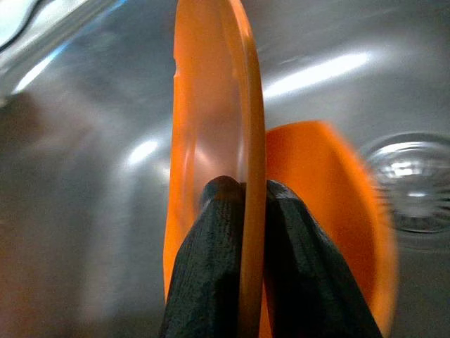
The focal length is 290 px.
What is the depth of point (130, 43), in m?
0.276
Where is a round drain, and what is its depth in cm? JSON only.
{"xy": [414, 186], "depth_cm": 24.8}
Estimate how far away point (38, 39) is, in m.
0.291
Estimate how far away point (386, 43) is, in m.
0.271
